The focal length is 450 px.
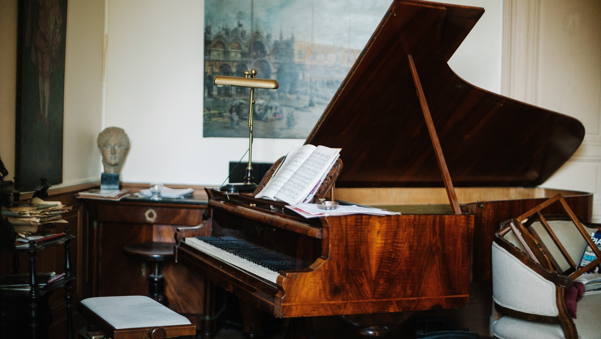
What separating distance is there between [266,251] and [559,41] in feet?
10.4

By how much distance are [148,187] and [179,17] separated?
1.43 metres

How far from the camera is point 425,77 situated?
2.23m

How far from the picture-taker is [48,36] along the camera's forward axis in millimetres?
2865

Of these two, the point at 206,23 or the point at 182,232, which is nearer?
the point at 182,232

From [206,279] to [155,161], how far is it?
1201 millimetres

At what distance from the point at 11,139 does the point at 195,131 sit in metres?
1.45

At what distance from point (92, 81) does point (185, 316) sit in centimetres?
194

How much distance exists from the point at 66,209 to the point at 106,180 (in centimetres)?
118

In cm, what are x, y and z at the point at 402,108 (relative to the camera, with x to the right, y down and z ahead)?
(54, -32, 240)

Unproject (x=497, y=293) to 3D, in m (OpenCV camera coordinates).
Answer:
(0.98, 0.62, 2.27)

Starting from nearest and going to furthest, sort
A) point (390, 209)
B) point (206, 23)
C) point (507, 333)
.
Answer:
point (507, 333) → point (390, 209) → point (206, 23)

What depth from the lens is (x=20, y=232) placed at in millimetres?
2137

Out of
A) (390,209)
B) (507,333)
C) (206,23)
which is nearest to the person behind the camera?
(507,333)

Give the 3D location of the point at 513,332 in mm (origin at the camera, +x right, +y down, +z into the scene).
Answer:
(1007, 771, 2150)

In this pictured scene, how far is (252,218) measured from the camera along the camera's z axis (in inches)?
80.0

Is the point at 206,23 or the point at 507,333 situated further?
the point at 206,23

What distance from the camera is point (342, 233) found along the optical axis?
163 cm

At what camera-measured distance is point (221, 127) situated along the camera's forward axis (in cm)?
377

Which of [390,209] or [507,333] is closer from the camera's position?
[507,333]

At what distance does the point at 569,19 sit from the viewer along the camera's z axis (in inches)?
148

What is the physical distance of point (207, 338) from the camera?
10.2 feet

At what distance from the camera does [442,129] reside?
2697 millimetres
